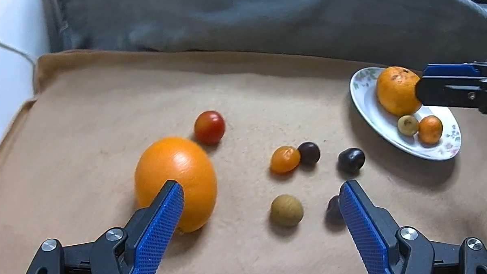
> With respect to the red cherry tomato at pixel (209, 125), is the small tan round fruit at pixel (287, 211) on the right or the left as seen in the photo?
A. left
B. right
B
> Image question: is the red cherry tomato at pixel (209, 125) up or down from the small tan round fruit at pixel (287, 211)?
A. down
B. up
B
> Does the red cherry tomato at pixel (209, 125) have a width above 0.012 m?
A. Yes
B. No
A
